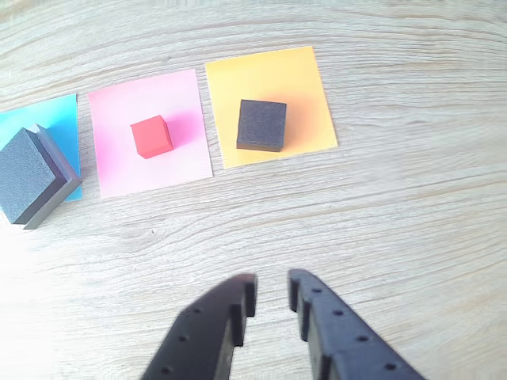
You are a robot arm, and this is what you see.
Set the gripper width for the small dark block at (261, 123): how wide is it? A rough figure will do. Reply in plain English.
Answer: The estimated width of the small dark block at (261, 123) is 2 inches.
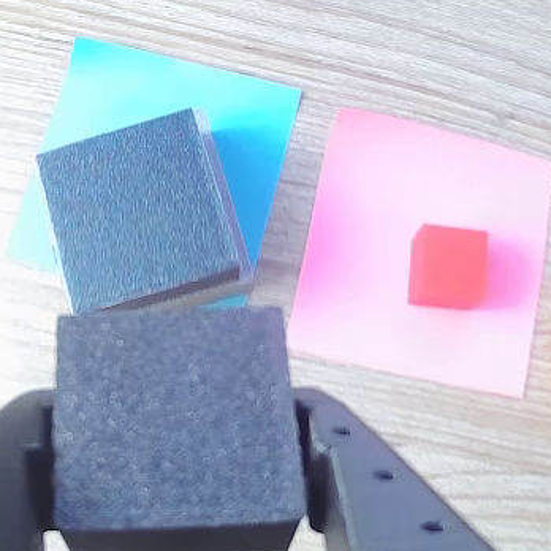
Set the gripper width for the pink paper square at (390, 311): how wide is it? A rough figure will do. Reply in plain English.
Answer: The estimated width of the pink paper square at (390, 311) is 5 inches.
